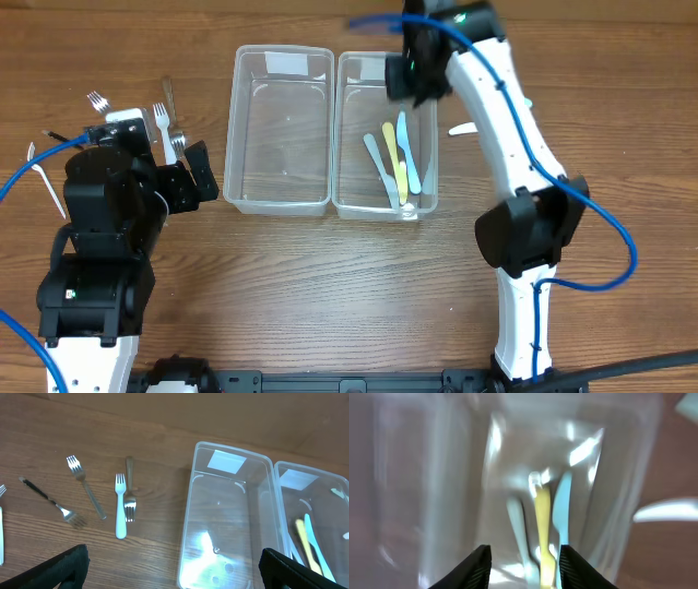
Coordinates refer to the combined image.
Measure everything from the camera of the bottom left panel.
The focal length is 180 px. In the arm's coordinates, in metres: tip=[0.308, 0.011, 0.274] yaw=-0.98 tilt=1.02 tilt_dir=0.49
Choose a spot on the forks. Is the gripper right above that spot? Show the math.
Forks: pixel (120, 504)
Going straight down, the gripper lands at: (150, 586)
Error right in the image ≈ -0.079 m
Error up in the image ≈ 0.164 m
Image right, in the arm's axes = (cos(yaw), sin(yaw)) = (cos(-0.98), sin(-0.98)) = (0.557, -0.830)
Image up, in the arm's axes = (-sin(yaw), cos(yaw)) = (0.830, 0.557)
Move = error right × image right + error up × image up = -0.079 × (0.557, -0.830) + 0.164 × (0.830, 0.557) = (0.092, 0.157) m
Target = tip + move = (0.308, 0.011) + (0.092, 0.157) = (0.400, 0.168) m
Length of the move = √(0.092² + 0.157²) = 0.182 m
Lined up (within 0.02 m)? 0.182 ≥ 0.02, so no
